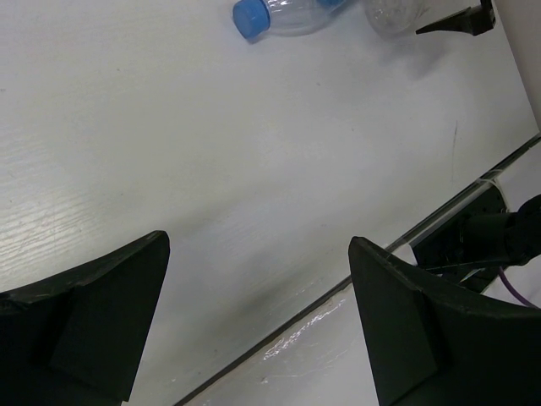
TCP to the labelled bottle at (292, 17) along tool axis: 29.4 cm
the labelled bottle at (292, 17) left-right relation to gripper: right
